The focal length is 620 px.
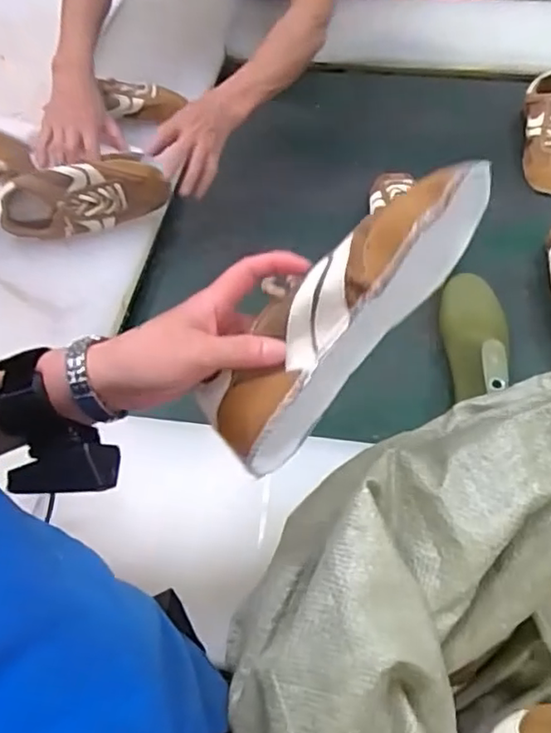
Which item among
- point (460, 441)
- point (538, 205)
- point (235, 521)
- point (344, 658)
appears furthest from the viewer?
point (538, 205)

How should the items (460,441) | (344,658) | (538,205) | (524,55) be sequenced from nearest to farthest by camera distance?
(344,658)
(460,441)
(538,205)
(524,55)

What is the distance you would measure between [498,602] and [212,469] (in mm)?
348

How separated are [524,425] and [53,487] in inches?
12.81

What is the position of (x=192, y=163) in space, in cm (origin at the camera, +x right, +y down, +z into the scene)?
(-11.2, -27.6, 86.4)

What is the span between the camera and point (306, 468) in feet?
2.160

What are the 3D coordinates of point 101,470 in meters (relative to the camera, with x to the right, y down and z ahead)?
(-0.111, 0.067, 0.395)

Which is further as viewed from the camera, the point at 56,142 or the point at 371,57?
the point at 371,57

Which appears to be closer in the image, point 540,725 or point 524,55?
point 540,725

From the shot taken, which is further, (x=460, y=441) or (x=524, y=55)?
(x=524, y=55)

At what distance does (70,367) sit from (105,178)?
535mm

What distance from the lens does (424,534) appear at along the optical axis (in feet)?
1.383

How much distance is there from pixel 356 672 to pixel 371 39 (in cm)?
117.8

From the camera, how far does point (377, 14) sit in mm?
1226

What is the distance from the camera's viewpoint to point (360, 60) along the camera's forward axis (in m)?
1.198

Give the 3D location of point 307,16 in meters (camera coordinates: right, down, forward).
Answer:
(0.049, -0.530, 0.964)

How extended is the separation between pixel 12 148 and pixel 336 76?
603mm

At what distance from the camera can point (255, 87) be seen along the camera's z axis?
920 millimetres

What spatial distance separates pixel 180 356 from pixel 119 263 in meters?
0.542

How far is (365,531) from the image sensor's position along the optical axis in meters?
0.398

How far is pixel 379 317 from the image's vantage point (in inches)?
16.06

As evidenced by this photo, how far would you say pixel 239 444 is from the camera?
38.7 centimetres

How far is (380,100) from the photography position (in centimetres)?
115.8
